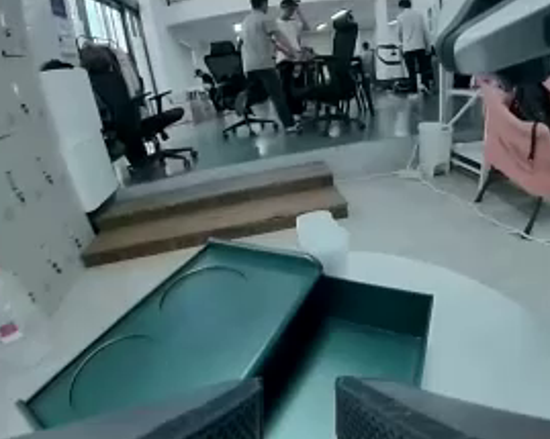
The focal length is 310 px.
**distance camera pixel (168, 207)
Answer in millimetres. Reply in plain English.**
Pixel (168, 207) is at a depth of 2244 millimetres.

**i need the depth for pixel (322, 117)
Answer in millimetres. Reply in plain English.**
Looking through the camera, pixel (322, 117) is about 3290 millimetres away.

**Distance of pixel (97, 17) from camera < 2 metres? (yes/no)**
No.

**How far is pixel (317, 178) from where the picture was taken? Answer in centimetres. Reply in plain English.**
In camera coordinates, pixel (317, 178) has a depth of 224.5 centimetres.

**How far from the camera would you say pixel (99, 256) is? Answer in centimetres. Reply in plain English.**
Along the camera's viewing axis, pixel (99, 256) is 197.3 centimetres out.

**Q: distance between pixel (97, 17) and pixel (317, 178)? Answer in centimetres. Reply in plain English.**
From pixel (97, 17) to pixel (317, 178) it is 443.8 centimetres.

